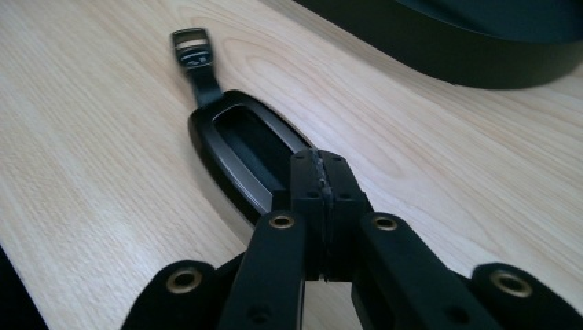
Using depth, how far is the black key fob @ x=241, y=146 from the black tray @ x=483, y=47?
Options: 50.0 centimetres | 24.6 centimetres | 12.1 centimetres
12.1 centimetres
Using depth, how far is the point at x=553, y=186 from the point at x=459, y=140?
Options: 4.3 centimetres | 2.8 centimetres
4.3 centimetres
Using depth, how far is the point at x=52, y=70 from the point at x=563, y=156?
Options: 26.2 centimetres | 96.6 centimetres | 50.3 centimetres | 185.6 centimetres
26.2 centimetres
